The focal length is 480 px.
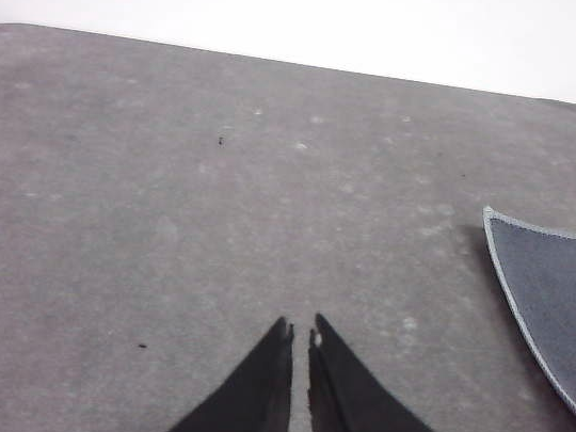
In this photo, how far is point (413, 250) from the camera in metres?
0.358

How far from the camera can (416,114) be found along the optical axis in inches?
23.82

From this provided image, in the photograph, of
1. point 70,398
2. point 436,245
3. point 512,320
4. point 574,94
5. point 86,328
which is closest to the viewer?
point 70,398

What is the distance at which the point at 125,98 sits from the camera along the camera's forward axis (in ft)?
1.689

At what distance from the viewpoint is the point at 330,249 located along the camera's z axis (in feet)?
1.135

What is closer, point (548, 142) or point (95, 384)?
point (95, 384)

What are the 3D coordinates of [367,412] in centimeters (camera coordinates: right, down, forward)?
(1.3, 3.3, 8.1)

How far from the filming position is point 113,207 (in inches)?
13.84

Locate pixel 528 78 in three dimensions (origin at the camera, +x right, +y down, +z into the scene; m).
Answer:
(0.356, -0.204, 0.712)

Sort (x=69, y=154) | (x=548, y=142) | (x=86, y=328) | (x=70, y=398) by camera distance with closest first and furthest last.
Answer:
1. (x=70, y=398)
2. (x=86, y=328)
3. (x=69, y=154)
4. (x=548, y=142)

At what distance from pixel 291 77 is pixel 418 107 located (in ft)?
0.569

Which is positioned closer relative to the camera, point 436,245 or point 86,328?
point 86,328

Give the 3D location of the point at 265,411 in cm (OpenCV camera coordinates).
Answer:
(-0.4, 3.3, 8.1)

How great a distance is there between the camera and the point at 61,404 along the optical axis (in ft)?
0.726

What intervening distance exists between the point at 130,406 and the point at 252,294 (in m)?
0.096

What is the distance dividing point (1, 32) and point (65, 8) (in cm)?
8.8

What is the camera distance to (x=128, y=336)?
0.845 ft

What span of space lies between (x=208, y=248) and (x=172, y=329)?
75 millimetres

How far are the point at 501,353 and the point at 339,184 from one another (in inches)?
7.82

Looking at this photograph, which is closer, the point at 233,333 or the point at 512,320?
the point at 233,333

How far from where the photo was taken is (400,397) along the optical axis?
9.77 inches

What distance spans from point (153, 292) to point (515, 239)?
0.284 meters

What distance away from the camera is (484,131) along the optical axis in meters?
0.586
